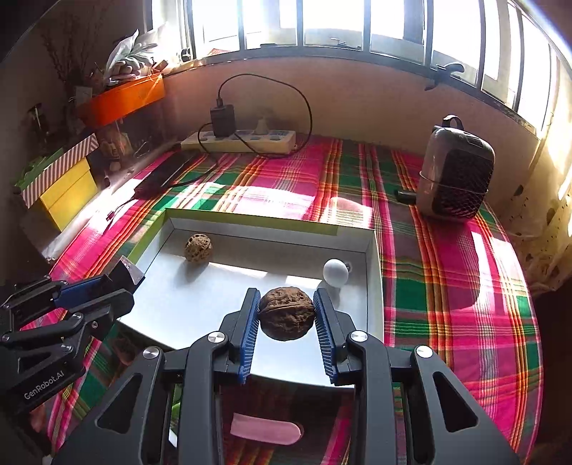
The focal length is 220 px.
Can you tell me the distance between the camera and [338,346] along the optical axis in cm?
7.2

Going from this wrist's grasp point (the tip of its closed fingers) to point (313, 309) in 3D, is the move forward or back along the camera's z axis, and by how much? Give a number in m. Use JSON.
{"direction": "back", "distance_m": 0.022}

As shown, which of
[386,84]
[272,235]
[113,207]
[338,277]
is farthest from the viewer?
[386,84]

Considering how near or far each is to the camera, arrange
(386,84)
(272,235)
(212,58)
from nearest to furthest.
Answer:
(272,235), (386,84), (212,58)

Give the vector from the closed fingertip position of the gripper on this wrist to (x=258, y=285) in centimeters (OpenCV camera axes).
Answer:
(-2.5, 0.7, 7.5)

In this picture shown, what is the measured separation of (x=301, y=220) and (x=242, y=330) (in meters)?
0.148

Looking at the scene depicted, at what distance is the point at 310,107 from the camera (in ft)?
1.407

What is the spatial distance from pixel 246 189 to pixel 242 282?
0.157 meters

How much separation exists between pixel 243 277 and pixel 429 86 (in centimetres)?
50.4

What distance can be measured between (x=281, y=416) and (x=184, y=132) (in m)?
0.675

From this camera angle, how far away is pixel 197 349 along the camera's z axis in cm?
7.0

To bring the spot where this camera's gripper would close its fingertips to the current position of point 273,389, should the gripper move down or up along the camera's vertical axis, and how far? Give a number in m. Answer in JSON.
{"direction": "down", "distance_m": 0.077}

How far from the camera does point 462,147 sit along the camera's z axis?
0.183 metres

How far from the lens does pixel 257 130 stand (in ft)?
1.374

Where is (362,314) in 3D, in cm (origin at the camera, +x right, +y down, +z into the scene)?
(6.9, 6.6, 17.8)

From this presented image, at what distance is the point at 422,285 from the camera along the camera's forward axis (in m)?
0.196

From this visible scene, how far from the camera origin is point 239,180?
336 millimetres

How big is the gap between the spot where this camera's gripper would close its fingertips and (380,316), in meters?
0.075

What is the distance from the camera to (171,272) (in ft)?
0.706

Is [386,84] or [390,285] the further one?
[386,84]

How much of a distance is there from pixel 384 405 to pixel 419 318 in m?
0.165

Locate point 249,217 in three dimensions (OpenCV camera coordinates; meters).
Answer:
(-0.036, -0.023, 0.224)

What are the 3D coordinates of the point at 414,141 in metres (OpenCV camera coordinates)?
(0.301, -0.228, 0.407)

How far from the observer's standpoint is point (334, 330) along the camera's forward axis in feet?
0.268

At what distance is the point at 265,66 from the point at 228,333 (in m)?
0.520

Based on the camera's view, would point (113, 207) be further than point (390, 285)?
Yes
